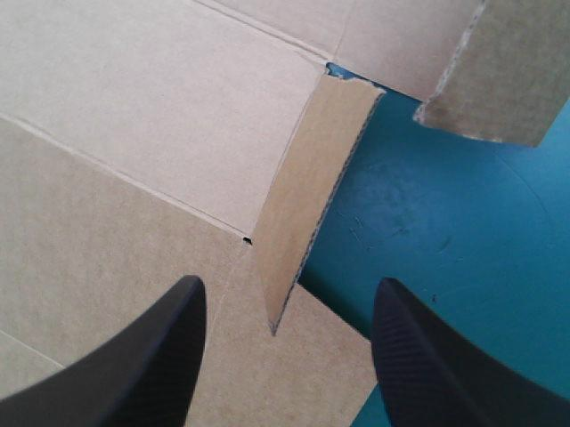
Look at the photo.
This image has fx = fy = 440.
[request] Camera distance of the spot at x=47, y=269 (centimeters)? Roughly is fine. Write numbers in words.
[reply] thirty-one centimetres
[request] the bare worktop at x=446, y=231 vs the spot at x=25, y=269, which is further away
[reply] the spot at x=25, y=269
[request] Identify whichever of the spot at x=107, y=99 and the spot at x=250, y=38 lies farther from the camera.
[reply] the spot at x=107, y=99
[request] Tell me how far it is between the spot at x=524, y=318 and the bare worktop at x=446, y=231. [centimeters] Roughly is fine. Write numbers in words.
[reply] six centimetres
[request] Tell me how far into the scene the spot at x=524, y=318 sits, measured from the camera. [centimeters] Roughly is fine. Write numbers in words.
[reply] twenty-two centimetres
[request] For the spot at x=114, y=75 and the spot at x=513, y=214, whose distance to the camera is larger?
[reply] the spot at x=114, y=75
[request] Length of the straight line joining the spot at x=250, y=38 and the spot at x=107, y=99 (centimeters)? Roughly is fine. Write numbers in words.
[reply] nine centimetres
